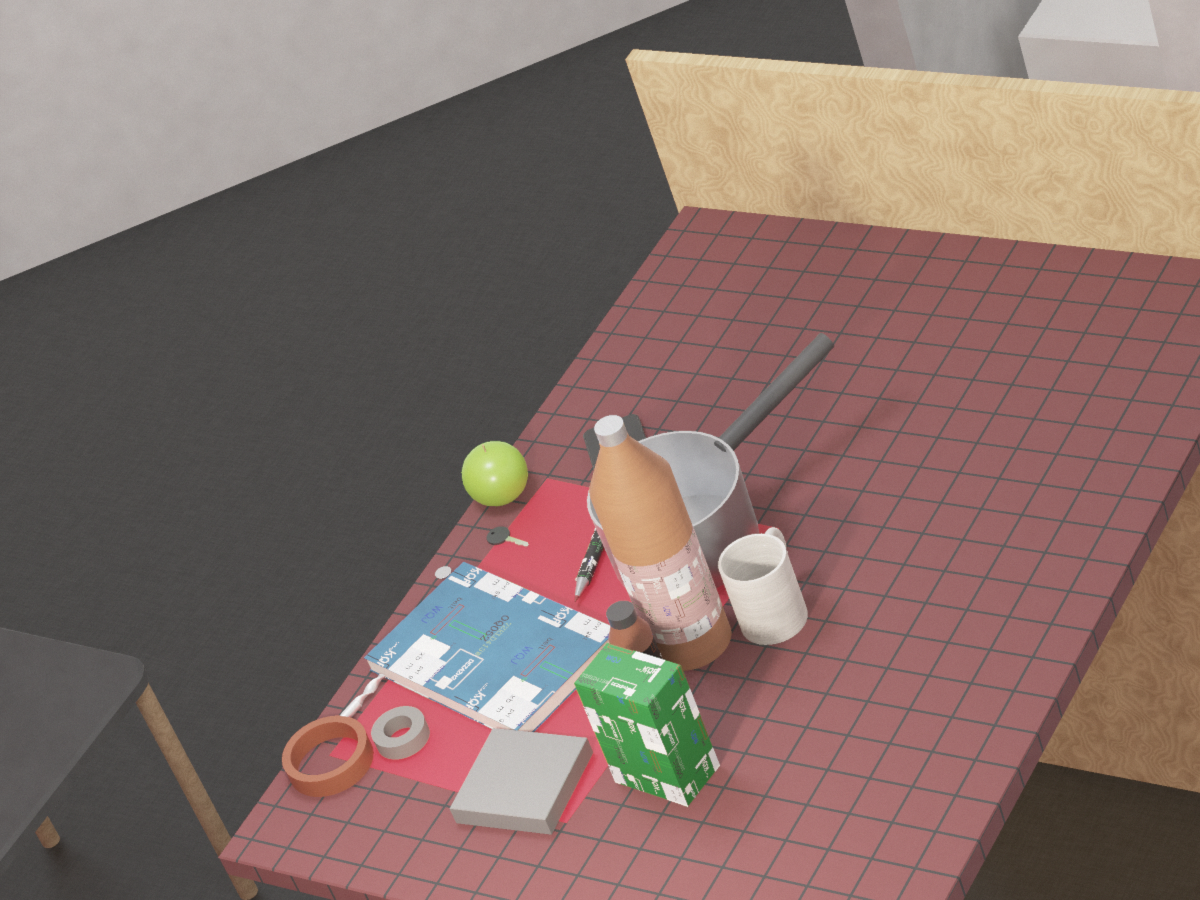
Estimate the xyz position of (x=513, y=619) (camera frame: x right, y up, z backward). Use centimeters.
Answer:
(-9.4, -18.4, -371.7)

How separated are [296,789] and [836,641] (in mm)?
595

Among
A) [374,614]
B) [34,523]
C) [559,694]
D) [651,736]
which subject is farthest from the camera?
[34,523]

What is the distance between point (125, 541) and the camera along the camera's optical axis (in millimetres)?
5627

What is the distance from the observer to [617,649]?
11.286 ft

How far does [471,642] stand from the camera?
12.167 feet

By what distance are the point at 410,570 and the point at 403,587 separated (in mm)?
37

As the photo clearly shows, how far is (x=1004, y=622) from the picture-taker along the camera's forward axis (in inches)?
138.79

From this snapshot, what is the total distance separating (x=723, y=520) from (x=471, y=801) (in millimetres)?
410

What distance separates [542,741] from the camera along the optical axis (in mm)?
3556

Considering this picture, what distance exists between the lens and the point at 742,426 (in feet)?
12.223

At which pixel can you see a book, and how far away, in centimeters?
(490, 650), 369.0 centimeters

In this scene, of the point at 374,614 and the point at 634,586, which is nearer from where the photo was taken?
the point at 634,586

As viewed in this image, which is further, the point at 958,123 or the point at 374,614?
the point at 374,614

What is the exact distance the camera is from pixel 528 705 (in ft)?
11.838

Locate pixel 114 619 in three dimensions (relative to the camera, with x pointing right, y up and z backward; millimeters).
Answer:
(-776, -271, -5484)

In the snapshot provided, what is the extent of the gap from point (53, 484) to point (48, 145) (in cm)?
72.0

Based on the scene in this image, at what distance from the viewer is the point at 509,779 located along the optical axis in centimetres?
352.8
